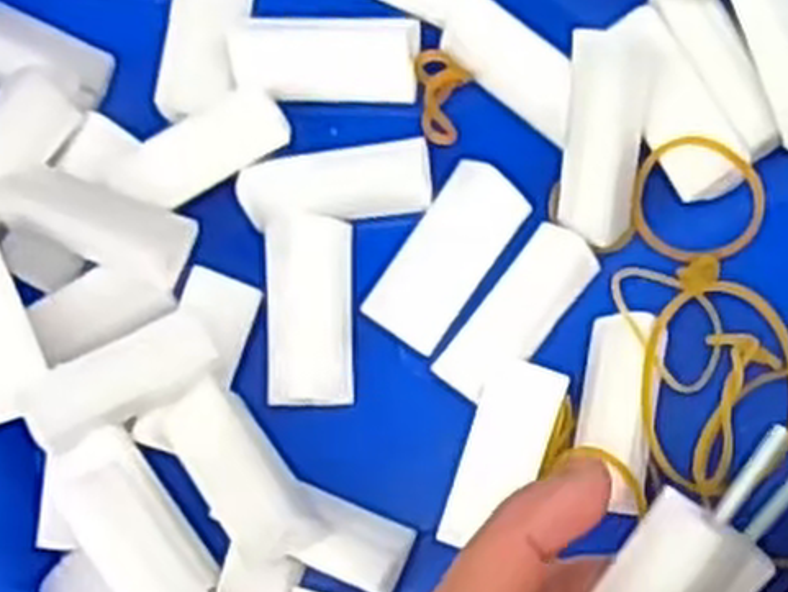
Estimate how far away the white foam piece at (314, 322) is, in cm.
31.3
